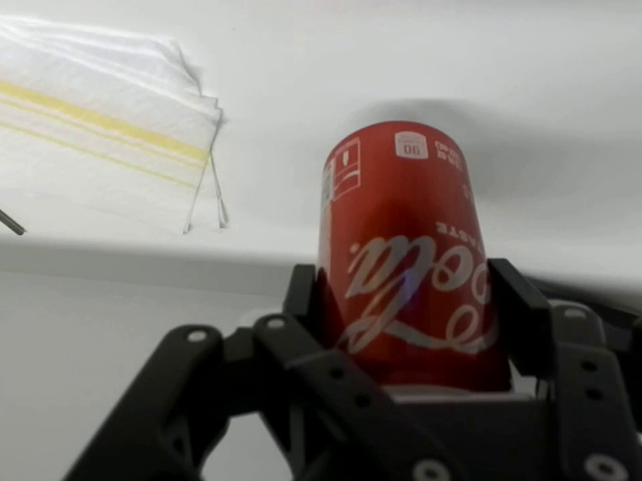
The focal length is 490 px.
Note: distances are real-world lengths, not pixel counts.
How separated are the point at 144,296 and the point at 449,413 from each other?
1.374 feet

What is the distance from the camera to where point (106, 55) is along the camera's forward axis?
0.678ft

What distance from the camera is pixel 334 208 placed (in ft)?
0.541

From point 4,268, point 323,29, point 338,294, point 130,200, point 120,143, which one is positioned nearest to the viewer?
point 338,294

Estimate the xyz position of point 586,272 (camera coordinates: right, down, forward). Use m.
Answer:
(0.170, 0.021, 0.318)

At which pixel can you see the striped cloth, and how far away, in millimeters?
[71, 127], 256 millimeters

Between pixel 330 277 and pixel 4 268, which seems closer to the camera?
pixel 330 277

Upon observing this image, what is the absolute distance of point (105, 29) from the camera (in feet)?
0.636

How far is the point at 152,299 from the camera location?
46.1 cm

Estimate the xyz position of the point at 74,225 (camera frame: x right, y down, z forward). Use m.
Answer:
(-0.189, -0.012, 0.369)

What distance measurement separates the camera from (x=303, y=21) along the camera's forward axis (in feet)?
0.584

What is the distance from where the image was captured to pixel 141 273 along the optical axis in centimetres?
44.4

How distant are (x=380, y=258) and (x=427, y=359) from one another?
3.1 cm

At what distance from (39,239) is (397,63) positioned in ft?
1.149

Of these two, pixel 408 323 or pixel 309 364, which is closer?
pixel 309 364

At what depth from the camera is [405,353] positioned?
0.412ft

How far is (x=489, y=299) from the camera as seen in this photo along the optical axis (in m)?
0.142
